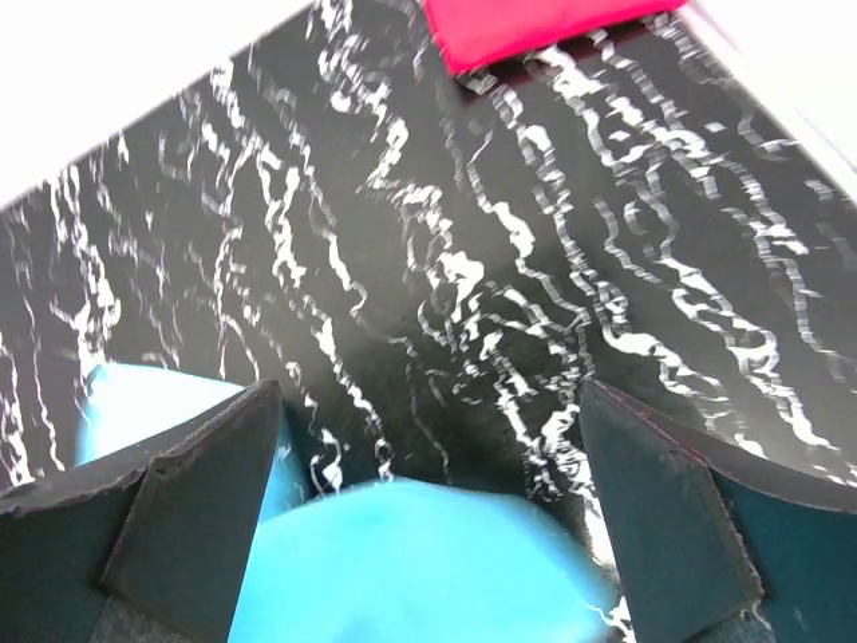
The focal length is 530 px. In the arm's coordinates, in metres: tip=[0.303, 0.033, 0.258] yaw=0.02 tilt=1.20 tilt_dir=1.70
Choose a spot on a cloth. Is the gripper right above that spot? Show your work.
Cloth: pixel (477, 32)
Spot straight below the gripper: (531, 455)
Gap right in the picture ≈ -0.016 m
Gap up in the picture ≈ 0.342 m
Picture right, in the arm's axes = (cos(yaw), sin(yaw)) = (cos(0.02), sin(0.02)) = (1.000, 0.020)
Picture up, in the arm's axes = (-sin(yaw), cos(yaw)) = (-0.020, 1.000)
Move = gap right × picture right + gap up × picture up = -0.016 × (1.000, 0.020) + 0.342 × (-0.020, 1.000) = (-0.023, 0.342) m
New position = tip + move = (0.303, 0.033) + (-0.023, 0.342) = (0.280, 0.375) m
Length of the move = √((-0.023)² + 0.342²) = 0.343 m
Lined up (within 0.02 m)? 0.343 ≥ 0.02, so no
